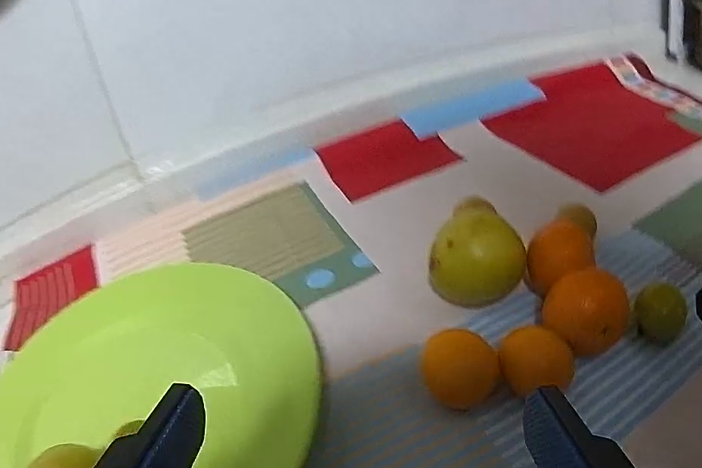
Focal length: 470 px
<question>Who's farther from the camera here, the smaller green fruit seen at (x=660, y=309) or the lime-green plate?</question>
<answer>the lime-green plate</answer>
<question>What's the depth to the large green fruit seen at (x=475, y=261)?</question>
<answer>about 21.9 cm</answer>
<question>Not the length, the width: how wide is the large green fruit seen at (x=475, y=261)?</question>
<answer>about 4.7 cm</answer>
